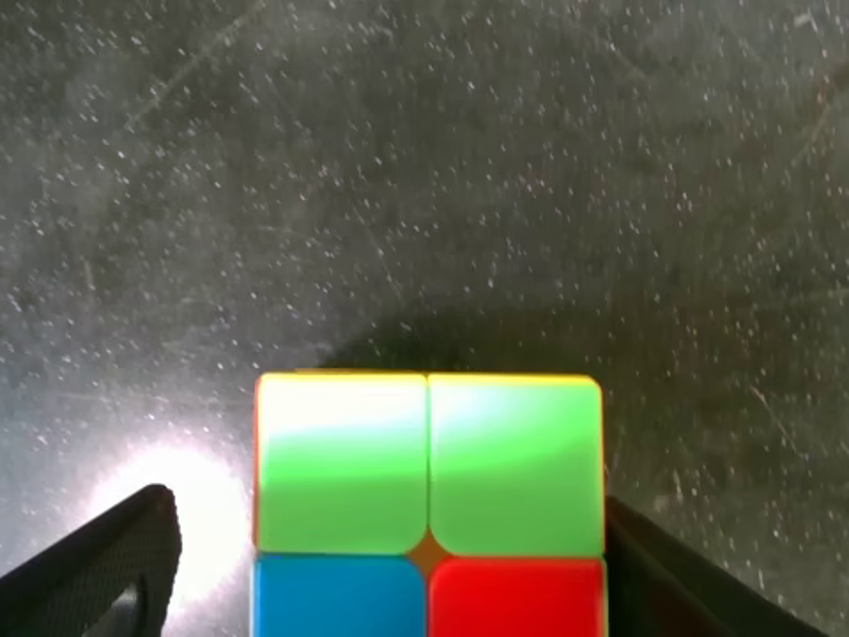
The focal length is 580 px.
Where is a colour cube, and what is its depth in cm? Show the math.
Position in the image: (430, 524)
Opposite edges: (255, 504), (602, 504)
Span in the image = 602 - 255 = 347 px
Physical span ~ 4.9 cm
Depth = focal length * physical span / span in the image = 580 * 4.9 / 347 = 8.2 cm
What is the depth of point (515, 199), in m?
0.14
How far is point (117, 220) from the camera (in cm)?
13.8
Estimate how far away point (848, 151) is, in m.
0.13
